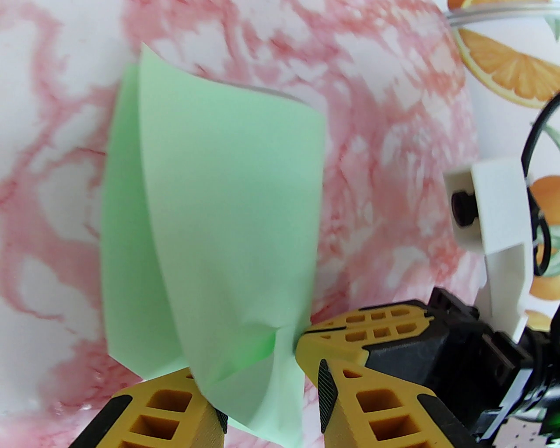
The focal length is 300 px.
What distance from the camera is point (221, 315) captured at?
10.9 cm

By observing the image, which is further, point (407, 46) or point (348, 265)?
point (407, 46)

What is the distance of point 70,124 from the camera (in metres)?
0.074

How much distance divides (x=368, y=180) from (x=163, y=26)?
0.143 m

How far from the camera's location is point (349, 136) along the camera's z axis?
163 millimetres

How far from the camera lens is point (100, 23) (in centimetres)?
7.3

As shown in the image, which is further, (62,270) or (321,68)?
(321,68)

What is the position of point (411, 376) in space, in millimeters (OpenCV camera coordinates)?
(60, 65, 103)

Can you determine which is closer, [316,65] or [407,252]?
[316,65]

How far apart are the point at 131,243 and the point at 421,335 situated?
11.8cm

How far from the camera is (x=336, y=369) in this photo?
0.080 meters

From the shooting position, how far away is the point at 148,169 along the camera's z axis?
92mm

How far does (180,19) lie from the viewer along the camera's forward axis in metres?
0.094

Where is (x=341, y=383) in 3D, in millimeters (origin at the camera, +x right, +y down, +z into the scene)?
(20, 44, 73)

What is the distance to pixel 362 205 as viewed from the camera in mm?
172

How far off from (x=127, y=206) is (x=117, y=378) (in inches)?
2.48

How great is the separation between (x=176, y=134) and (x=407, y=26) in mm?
299

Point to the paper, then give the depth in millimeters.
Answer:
[227, 209], 113 millimeters
